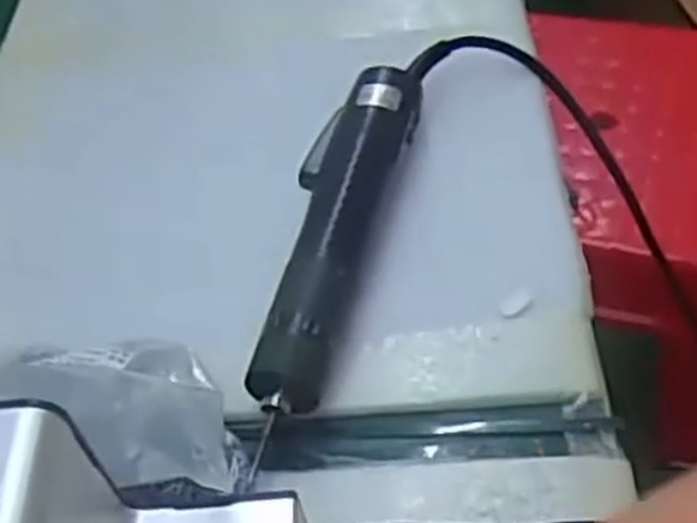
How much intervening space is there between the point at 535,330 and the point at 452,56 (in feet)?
0.61

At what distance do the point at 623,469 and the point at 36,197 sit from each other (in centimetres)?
41.0

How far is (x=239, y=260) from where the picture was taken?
63.1cm

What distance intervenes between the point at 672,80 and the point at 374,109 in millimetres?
520

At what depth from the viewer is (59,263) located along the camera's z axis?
0.63 meters

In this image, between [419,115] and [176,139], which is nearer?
[419,115]

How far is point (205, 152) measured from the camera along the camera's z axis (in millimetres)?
628

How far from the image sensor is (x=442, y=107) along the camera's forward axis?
0.53 m

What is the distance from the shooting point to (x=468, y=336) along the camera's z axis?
43.5cm

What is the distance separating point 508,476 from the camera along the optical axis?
387 mm

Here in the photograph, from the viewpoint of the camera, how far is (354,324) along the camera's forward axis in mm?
437

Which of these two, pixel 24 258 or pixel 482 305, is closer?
pixel 482 305

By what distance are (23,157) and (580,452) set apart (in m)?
0.40

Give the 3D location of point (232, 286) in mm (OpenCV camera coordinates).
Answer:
(-76, 16, 633)

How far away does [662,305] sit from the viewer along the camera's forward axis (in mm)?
748

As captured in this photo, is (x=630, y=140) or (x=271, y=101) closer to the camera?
(x=271, y=101)

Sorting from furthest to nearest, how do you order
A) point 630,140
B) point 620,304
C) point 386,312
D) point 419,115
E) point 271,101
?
point 630,140 → point 620,304 → point 271,101 → point 419,115 → point 386,312

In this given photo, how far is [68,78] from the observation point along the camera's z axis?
63.2 cm

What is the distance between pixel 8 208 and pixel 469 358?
34.0 centimetres

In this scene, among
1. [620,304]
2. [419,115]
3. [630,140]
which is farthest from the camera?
[630,140]

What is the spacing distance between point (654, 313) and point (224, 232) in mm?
348

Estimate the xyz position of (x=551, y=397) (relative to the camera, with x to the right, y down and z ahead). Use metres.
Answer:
(0.087, 0.059, 0.413)

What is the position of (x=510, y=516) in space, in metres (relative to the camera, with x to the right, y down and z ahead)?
(0.064, 0.101, 0.378)
